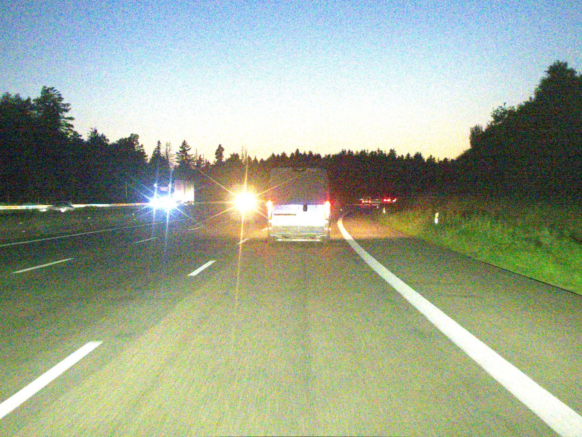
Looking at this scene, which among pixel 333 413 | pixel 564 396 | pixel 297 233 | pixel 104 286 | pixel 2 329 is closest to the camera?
pixel 333 413

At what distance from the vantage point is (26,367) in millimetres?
11253

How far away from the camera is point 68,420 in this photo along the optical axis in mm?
8628

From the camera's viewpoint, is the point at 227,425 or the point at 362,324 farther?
the point at 362,324

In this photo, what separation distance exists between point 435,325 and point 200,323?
2.91m

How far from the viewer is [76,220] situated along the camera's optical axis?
55480 mm

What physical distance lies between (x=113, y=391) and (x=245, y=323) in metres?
5.53

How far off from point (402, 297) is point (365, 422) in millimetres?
10986

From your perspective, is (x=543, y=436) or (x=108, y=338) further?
(x=108, y=338)

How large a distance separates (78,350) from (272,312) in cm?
488

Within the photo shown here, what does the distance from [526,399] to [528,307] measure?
839 cm

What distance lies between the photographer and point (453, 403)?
9.63 m

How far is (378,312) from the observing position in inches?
674

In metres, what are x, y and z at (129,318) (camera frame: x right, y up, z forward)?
(-2.05, -1.26, 15.83)

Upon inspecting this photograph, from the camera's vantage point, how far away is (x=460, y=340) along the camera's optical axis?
13.9m

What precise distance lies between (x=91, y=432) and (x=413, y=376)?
12.0ft

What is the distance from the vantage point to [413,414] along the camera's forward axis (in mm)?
9043

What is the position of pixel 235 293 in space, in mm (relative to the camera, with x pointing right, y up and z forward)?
(-886, -1188, 19934)

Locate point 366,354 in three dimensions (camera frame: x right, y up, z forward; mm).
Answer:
(750, -1343, 12405)

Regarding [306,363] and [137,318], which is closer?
[306,363]

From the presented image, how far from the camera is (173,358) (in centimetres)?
1199

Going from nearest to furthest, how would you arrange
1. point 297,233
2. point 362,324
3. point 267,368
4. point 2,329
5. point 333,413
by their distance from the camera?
point 333,413 < point 267,368 < point 2,329 < point 362,324 < point 297,233

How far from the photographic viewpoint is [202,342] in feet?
43.7
